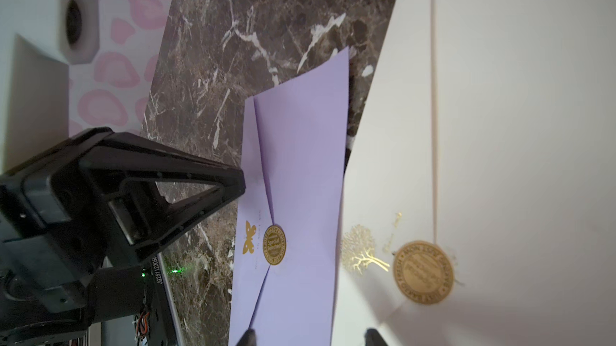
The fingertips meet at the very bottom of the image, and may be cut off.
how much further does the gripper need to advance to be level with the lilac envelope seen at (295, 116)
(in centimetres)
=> 10.8 cm
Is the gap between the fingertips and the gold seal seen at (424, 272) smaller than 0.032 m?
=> No
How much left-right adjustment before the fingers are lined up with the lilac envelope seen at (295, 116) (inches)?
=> 0.4 in left
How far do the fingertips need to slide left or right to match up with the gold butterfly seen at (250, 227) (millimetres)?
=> 48 mm left
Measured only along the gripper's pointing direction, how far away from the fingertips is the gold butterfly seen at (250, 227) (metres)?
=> 0.103 m
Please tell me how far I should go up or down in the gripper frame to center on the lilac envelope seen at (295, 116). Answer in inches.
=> 2.6 in up
